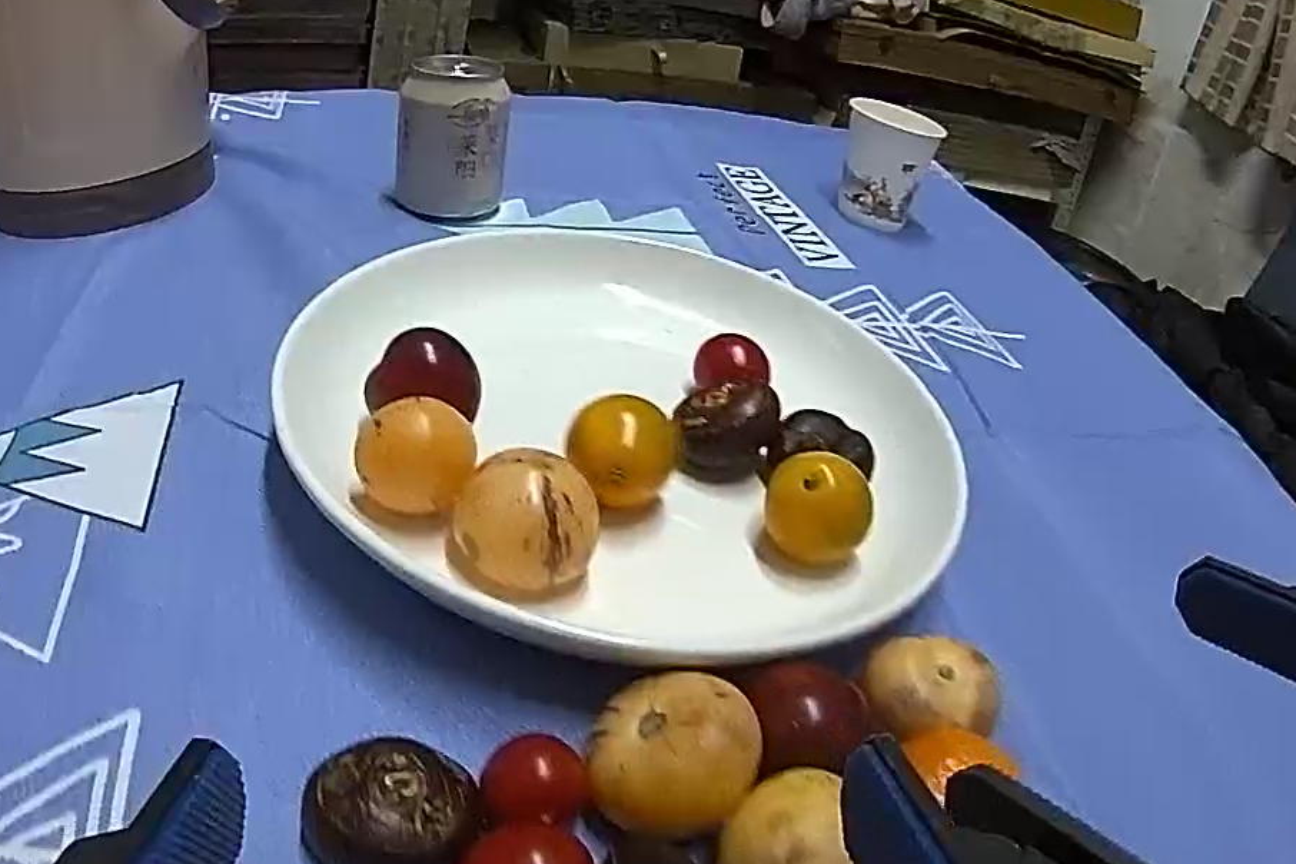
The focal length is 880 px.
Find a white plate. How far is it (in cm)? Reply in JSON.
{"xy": [568, 316], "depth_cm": 40.1}
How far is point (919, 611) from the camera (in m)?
0.296
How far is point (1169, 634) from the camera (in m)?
0.298
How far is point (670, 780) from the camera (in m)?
0.200
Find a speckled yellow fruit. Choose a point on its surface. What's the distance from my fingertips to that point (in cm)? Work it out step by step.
Where the fingertips would meet: pixel (543, 742), depth ~ 13.1 cm
Speckled yellow fruit: pixel (671, 743), depth ~ 20.4 cm
Ahead = object depth - fingertip depth = 20.4 - 13.1 = 7.3 cm
Right of the fingertips ~ 3.1 cm
Down from the fingertips ~ 2.0 cm
Distance = sqrt(ahead**2 + right**2 + down**2) = sqrt(7.3**2 + 3.1**2 + 2.0**2) = 8.2 cm
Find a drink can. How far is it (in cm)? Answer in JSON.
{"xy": [449, 97], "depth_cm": 44.8}
